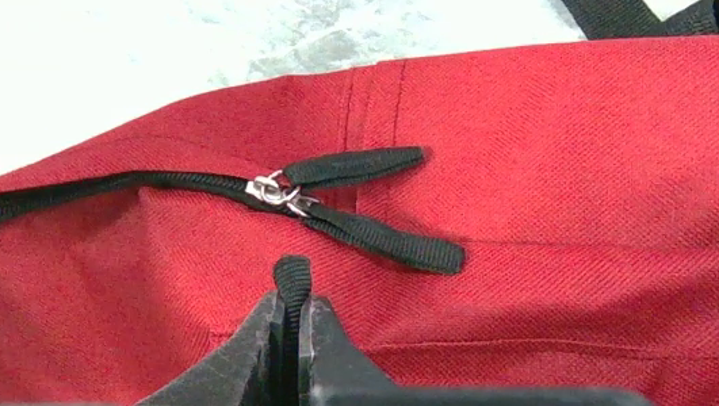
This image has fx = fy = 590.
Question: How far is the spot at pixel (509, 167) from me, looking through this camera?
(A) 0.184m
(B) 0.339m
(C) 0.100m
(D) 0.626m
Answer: (A) 0.184m

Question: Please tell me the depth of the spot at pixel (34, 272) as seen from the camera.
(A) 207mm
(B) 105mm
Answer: (A) 207mm

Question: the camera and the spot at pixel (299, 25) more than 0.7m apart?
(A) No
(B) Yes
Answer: (A) No

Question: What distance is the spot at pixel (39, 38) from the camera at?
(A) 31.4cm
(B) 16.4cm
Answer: (A) 31.4cm

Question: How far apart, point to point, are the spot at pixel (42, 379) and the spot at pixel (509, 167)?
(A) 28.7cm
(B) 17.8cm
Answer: (B) 17.8cm

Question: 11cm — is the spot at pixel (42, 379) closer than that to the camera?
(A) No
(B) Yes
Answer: (A) No

